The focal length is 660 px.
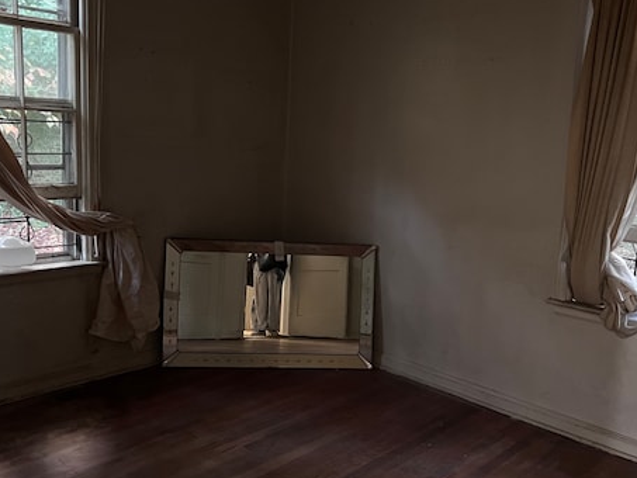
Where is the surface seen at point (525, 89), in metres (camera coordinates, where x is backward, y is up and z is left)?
(-3.35, 0.78, -1.07)

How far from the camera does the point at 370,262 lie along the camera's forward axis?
4.15m

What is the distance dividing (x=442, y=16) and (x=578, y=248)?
1.52 metres

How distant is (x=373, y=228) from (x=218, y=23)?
1.59 meters

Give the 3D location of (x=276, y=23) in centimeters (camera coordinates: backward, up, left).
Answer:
(-440, 144, 28)

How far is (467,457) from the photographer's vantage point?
307 centimetres

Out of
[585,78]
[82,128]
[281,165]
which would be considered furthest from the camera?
[281,165]

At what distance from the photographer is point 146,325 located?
12.6 feet

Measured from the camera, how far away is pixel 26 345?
353 centimetres

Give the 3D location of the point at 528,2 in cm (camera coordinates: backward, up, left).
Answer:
(-331, 121, -107)

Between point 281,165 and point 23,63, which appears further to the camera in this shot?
point 281,165

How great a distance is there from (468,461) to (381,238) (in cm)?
155

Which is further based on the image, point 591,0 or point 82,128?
point 82,128

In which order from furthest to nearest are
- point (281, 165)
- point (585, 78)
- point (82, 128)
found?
point (281, 165)
point (82, 128)
point (585, 78)

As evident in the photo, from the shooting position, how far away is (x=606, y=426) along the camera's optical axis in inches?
125

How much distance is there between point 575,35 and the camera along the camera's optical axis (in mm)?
3135

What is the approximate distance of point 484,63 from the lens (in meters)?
3.51

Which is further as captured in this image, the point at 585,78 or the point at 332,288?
the point at 332,288

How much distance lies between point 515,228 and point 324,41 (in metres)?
1.82

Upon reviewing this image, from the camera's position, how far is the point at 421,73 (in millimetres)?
3811

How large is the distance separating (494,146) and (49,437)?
8.70 feet

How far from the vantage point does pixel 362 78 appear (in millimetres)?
4129

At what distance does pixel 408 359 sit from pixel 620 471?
1400mm
